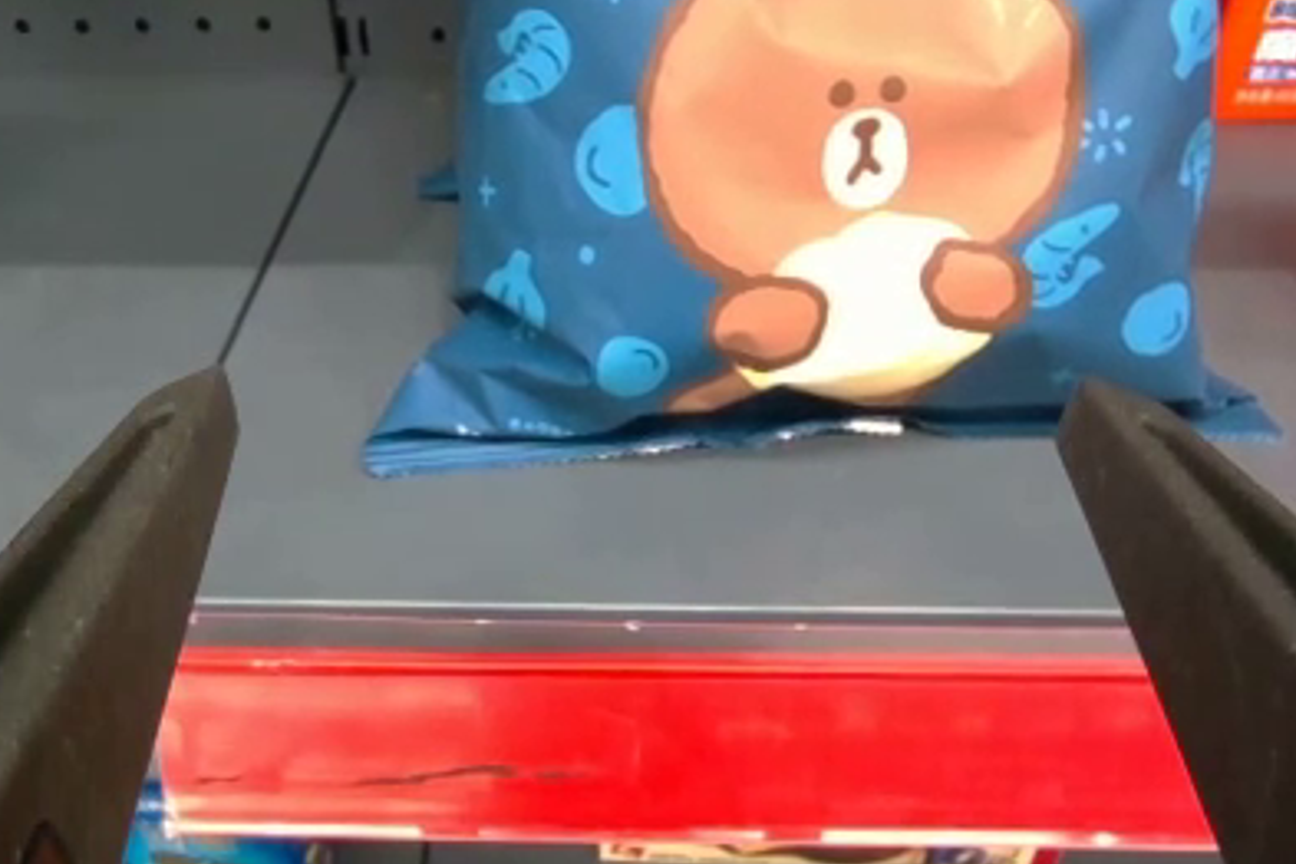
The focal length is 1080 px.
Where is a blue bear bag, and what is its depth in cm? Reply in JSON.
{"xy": [852, 146], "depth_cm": 20.9}
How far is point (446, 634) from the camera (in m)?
0.22
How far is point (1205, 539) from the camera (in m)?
0.10
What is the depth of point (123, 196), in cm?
36.7
